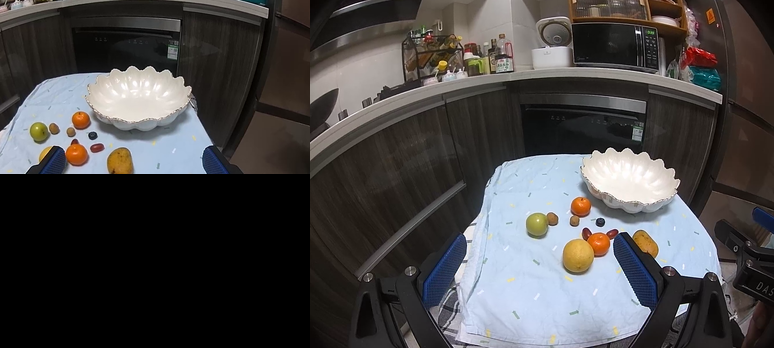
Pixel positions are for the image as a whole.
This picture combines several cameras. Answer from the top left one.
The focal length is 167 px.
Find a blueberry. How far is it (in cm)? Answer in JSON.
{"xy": [92, 135], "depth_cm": 37.7}
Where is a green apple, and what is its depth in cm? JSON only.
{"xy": [39, 132], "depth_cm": 34.5}
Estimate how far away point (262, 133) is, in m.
0.53
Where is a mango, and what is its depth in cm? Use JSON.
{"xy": [120, 164], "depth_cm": 28.0}
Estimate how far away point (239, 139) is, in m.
0.61
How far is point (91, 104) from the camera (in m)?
0.40
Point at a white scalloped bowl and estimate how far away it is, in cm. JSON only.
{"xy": [140, 99], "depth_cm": 51.3}
